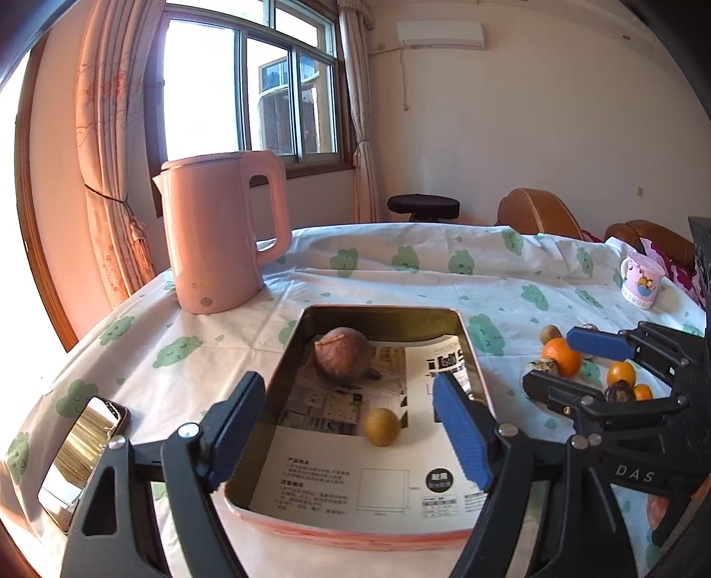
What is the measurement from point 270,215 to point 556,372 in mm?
1490

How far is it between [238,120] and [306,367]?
146.5 centimetres

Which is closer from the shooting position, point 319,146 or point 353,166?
point 319,146

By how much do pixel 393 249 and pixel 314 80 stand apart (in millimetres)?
2120

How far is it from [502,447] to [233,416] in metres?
0.089

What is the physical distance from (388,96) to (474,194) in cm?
124.6

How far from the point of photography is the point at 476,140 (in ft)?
6.301

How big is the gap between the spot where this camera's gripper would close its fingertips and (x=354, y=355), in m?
0.077

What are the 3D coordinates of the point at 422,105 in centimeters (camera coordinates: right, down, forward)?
(68.5, -182.7, 194.1)

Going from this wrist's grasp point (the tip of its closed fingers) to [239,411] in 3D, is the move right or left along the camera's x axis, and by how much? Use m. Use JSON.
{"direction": "left", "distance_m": 0.039}

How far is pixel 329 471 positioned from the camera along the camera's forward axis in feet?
0.524

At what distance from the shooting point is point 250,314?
1.114 ft

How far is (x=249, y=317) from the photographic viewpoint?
332 mm

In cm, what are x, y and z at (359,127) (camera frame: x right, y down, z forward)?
(9.7, -150.7, 197.0)

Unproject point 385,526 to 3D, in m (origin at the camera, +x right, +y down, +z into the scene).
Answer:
(0.022, 0.134, 0.123)

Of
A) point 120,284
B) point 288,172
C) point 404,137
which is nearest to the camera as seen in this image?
point 120,284

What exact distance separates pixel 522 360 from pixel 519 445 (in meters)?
0.217

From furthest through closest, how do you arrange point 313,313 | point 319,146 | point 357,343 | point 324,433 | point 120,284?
point 319,146 → point 120,284 → point 313,313 → point 357,343 → point 324,433

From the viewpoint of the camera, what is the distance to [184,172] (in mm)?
261

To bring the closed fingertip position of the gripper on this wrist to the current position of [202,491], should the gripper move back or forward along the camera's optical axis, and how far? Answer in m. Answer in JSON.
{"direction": "back", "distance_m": 0.082}

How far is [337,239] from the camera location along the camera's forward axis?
17.39 inches

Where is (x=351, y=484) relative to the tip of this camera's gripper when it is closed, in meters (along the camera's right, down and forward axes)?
(0.002, 0.084, 0.020)

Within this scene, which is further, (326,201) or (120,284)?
(326,201)

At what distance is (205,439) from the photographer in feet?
0.225

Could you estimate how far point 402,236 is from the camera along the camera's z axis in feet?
1.427

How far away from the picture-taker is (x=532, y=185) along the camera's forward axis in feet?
6.163

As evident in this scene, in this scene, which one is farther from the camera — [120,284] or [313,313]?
[120,284]
